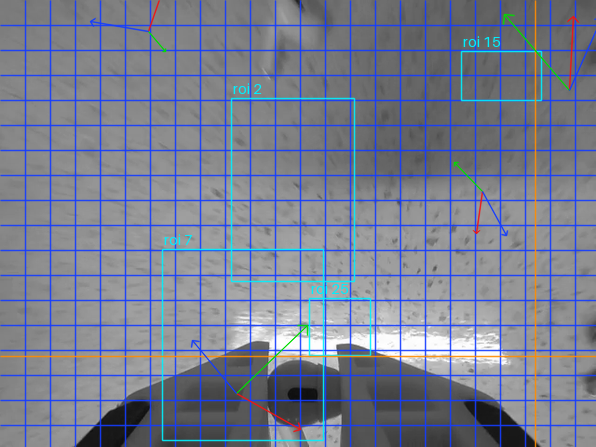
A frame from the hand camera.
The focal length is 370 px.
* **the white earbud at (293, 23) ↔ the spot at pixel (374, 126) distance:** 49 mm
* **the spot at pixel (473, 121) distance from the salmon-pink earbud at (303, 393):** 116 mm
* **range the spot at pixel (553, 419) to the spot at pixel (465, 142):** 123 mm
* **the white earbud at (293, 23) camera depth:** 135 mm
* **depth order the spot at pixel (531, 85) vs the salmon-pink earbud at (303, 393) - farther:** the spot at pixel (531, 85)
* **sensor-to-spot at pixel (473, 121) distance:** 137 mm
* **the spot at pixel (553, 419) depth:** 154 mm
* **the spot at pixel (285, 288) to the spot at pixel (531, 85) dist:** 128 mm
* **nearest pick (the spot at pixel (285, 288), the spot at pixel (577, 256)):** the spot at pixel (577, 256)
